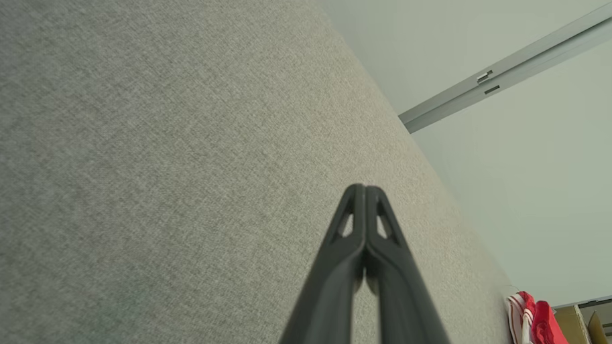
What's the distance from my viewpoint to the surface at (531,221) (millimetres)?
About 818 millimetres.
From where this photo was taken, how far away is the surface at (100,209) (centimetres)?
Somewhere near 14.1 centimetres.
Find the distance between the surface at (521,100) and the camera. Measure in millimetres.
It's roughly 631 millimetres from the lens.
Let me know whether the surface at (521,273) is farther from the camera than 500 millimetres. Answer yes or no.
yes
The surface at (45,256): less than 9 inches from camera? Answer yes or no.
yes
